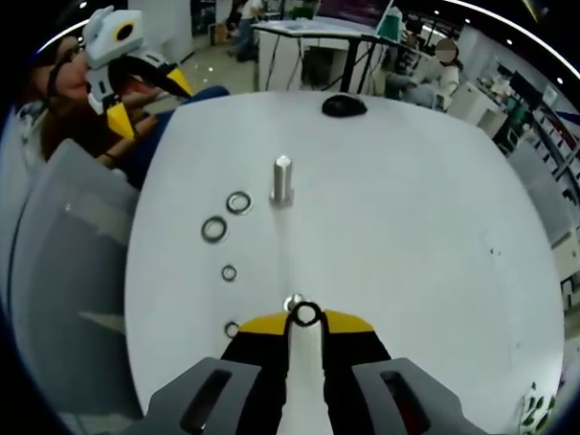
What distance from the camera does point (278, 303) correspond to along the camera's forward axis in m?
0.198

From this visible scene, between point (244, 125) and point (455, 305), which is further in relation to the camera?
point (244, 125)

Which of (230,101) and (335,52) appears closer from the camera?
(230,101)

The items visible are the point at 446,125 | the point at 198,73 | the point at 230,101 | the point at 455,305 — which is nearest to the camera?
the point at 455,305

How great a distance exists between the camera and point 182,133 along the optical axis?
1.118 feet

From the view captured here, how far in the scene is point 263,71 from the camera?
5.429 ft

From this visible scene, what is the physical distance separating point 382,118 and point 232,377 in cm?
51.4

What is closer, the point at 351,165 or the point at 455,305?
the point at 455,305

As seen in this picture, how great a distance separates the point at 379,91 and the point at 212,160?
95.40 inches

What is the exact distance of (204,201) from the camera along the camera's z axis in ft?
0.850

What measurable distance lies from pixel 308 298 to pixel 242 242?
98 mm

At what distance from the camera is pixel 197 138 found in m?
0.331

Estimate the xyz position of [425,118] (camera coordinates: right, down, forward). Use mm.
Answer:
(397, -300, 450)

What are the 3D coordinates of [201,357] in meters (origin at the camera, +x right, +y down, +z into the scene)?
(-0.095, 0.146, 0.160)

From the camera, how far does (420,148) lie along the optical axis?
0.358 meters

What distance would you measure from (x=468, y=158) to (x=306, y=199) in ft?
1.629

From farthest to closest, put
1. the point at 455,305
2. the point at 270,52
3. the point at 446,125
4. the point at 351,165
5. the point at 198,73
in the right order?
the point at 198,73
the point at 270,52
the point at 446,125
the point at 351,165
the point at 455,305

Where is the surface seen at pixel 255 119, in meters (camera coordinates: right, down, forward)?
(-0.070, -0.193, 0.363)

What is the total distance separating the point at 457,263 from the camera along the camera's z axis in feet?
0.736

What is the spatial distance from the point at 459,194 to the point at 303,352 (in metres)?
0.394

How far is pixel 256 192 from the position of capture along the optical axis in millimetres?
270

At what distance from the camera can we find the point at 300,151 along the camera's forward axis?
1.033ft

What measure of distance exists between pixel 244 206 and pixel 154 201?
0.482ft
